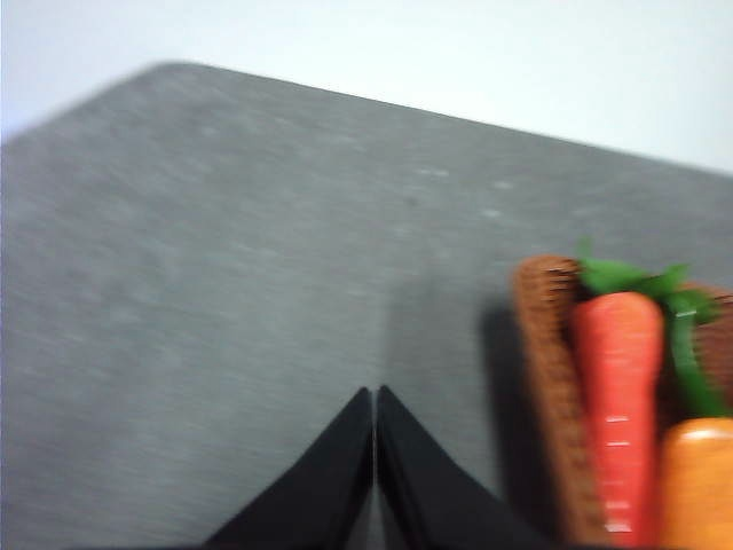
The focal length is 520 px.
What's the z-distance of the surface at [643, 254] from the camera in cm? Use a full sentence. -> The camera sees the surface at [643, 254] at a depth of 48cm.
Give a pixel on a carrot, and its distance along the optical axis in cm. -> [619, 402], 24cm
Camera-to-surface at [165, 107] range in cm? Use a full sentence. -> Measured from the camera, the surface at [165, 107] is 55cm away.
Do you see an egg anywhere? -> Nope
